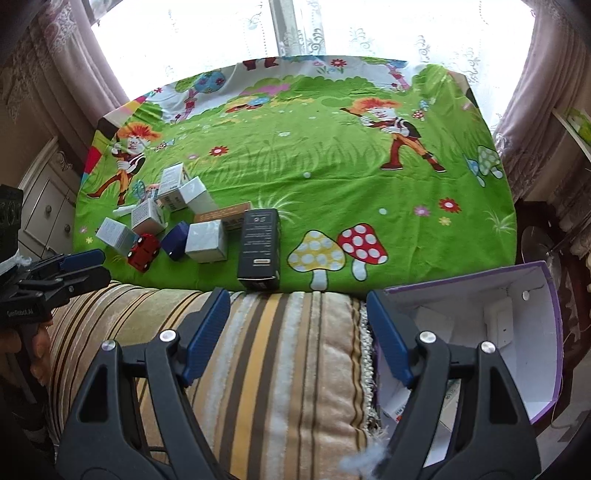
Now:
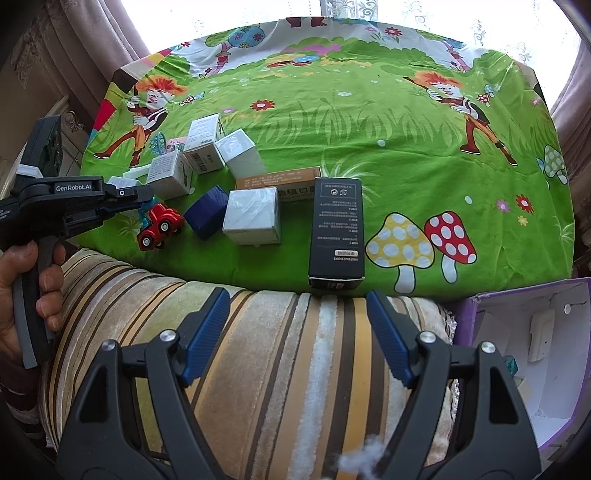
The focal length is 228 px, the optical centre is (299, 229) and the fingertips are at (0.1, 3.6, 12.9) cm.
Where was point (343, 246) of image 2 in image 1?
[260, 256]
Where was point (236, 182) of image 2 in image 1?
[194, 218]
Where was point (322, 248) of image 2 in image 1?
[246, 259]
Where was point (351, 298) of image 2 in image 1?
[271, 294]
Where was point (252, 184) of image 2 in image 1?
[204, 218]
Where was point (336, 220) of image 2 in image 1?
[256, 239]
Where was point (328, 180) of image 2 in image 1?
[253, 211]
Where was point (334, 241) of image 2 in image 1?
[254, 253]
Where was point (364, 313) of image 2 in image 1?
[275, 302]
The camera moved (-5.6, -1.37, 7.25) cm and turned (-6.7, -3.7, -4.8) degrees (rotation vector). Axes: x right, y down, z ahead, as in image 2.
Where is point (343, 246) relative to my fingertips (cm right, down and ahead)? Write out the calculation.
Match in image 1: (260, 256)
Lens distortion: small
Without the rotation = (260, 256) rotated by (6.7, 3.7, 4.8) degrees = (274, 226)
Parallax in x = 274 - 343 = -69 px
Pixels from centre = 274 - 299 = -25 px
Depth = (focal length · move right - pixels from centre · move ahead) / parallax = (228 · (-5.6) - (-25) · 7.25) / (-69) = (-1276.8 - (-181.25)) / (-69) = -1095.55 / (-69) = 15.9 cm
Right of the camera = (x - centre x) · depth / focal length = (343 - 299) · 15.9 / 228 = 3.1 cm
Down from the camera = (y - centre y) · depth / focal length = (246 - 229) · 15.9 / 228 = 1.2 cm
From the fingertips = (right, down, depth) - fingertips = (3.1, 1.2, 15.9) - (0.1, 3.6, 12.9) = (3.0, -2.4, 3.0) cm
Would the fingertips close on that exact spot? no
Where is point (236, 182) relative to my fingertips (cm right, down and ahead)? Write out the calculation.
Match in image 1: (194, 218)
Lens distortion: too large to triangulate
Depth ≈ 20.5 cm
Right of the camera ≈ -5.8 cm
Down from the camera ≈ -4.4 cm
From the fingertips = (right, down, depth) - fingertips = (-5.8, -4.4, 20.5) - (0.1, 3.6, 12.9) = (-5.9, -8.0, 7.6) cm
Would the fingertips close on that exact spot? no
